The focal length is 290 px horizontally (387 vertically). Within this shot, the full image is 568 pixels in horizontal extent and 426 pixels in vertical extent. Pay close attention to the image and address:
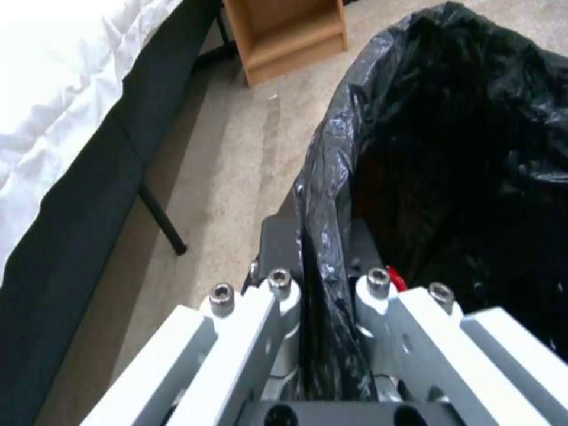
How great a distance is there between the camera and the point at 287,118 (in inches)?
37.58

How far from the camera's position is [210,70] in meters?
1.434

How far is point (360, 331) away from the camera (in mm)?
90

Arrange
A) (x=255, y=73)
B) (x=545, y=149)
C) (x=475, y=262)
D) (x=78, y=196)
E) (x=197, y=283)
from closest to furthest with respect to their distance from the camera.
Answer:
(x=545, y=149) → (x=475, y=262) → (x=78, y=196) → (x=197, y=283) → (x=255, y=73)

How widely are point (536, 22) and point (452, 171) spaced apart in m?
0.956

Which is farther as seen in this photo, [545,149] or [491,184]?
[491,184]

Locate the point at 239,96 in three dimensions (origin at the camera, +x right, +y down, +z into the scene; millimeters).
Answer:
(-173, -348, 1162)

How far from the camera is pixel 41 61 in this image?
0.348 meters

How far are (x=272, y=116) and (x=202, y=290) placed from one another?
20.74 inches

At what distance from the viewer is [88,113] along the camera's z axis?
0.414 m

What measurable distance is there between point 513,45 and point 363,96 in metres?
0.096

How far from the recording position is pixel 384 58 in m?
0.125

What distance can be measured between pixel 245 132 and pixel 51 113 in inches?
26.05

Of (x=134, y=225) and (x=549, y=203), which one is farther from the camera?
(x=134, y=225)

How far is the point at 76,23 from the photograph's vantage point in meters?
0.399

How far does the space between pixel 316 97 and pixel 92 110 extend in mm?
695

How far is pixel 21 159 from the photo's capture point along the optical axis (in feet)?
1.030

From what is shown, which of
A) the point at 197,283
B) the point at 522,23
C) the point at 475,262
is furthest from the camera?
the point at 522,23

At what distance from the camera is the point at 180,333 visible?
0.077 meters

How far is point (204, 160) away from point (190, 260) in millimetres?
332

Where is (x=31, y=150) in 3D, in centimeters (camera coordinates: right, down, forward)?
(-28.7, -5.2, 32.8)

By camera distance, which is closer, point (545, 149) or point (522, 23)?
point (545, 149)

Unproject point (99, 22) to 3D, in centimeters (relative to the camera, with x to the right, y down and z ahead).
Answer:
(-28.1, -21.8, 44.1)
